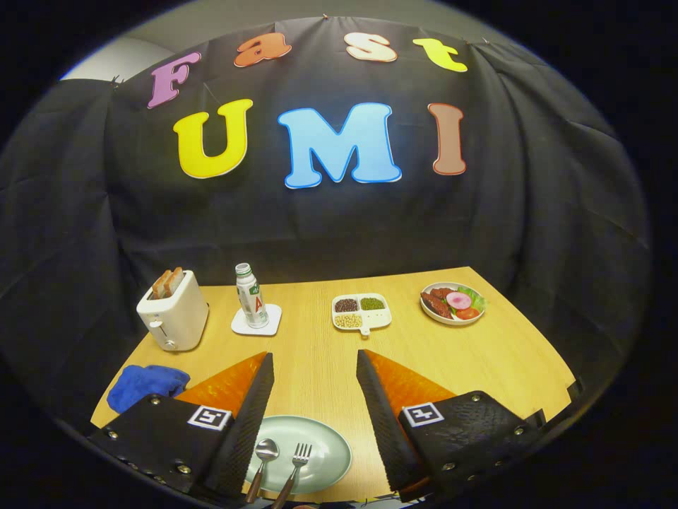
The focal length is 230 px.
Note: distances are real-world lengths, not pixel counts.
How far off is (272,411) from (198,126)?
0.831 metres

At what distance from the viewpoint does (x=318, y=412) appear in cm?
31.2

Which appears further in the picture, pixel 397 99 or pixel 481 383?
pixel 397 99

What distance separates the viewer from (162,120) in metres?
0.416

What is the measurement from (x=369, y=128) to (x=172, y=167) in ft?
1.953

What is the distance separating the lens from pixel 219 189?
565 millimetres

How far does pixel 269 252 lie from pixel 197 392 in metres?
0.630

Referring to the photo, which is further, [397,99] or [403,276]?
[403,276]

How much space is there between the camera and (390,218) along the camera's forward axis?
26.32 inches

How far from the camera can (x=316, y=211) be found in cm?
63.7

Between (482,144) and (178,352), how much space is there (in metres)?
1.148

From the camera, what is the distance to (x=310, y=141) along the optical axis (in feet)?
1.768

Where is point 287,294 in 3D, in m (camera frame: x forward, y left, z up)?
(0.712, 0.164, -0.148)

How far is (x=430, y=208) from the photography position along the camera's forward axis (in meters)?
0.663

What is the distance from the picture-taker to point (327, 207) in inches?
25.02

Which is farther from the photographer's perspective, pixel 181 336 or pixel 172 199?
pixel 172 199

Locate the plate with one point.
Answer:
[328,446]

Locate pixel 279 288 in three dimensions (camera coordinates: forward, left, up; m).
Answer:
(0.749, 0.202, -0.131)
